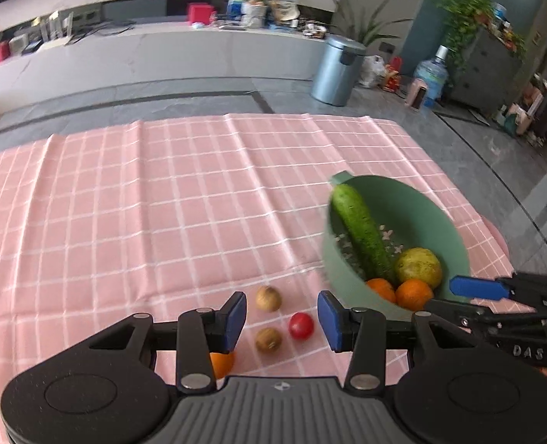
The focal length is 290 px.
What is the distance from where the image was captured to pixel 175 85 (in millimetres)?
1398

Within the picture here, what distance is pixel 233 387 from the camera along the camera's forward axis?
5.7 cm

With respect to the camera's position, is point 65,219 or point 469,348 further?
point 65,219

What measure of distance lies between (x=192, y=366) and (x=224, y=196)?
33.2 cm

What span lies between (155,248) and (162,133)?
23.4 cm

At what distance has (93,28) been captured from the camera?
1.123 m

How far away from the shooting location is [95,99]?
47.51 inches

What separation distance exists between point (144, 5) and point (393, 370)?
76.98 inches

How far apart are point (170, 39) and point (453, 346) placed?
5.438 ft

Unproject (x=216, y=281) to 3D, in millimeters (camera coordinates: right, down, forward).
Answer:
(-62, 64, 305)

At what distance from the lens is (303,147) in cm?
50.2

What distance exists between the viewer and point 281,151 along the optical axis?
18.90 inches

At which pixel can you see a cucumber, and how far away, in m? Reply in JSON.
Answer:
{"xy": [361, 233], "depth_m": 0.292}

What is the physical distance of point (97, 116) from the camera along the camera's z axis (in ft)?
3.686

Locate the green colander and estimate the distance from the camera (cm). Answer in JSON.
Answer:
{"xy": [434, 218], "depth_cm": 35.0}

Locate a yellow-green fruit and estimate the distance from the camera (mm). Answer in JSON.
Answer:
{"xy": [419, 268], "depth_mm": 301}

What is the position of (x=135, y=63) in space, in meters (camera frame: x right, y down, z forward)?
(-0.753, -0.863, 1.263)

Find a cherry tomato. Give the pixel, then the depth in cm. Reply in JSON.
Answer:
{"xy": [301, 326], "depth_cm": 27.1}

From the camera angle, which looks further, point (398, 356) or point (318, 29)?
point (318, 29)

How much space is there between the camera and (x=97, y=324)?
0.240 metres

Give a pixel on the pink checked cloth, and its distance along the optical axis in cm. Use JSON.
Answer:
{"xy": [164, 202], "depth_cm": 35.9}

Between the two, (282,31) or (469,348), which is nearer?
(469,348)
